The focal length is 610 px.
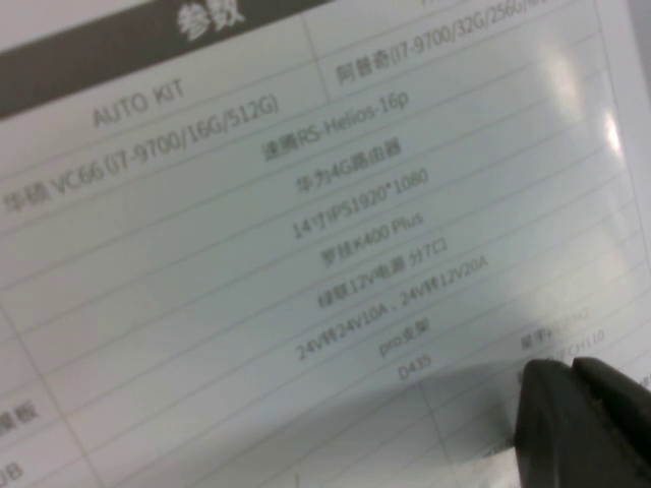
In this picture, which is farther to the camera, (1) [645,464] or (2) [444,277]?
(2) [444,277]

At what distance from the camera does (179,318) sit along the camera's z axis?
0.094 metres

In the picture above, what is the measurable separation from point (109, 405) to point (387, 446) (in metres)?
0.048

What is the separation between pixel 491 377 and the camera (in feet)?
0.384

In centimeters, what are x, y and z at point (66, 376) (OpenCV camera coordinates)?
(-3.7, 1.8, 9.0)

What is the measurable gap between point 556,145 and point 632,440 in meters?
0.056

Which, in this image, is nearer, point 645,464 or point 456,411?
point 645,464

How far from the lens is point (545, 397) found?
3.80 inches

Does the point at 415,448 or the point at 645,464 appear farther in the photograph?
the point at 415,448

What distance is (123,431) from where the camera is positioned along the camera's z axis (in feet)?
0.306

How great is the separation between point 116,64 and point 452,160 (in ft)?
0.188

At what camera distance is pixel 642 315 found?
13.0cm

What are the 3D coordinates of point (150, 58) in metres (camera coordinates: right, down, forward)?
(-0.025, -0.028, 0.090)

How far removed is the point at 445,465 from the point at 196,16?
8.8 cm

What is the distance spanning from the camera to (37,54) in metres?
0.085

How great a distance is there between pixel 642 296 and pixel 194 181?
95 millimetres

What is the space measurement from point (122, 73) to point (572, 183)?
8.4 cm

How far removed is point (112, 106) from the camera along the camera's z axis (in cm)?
8.8

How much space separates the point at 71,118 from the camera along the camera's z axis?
3.42 inches

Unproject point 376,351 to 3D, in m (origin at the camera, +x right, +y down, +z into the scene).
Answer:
(0.010, 0.017, 0.107)

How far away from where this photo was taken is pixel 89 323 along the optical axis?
0.090 meters
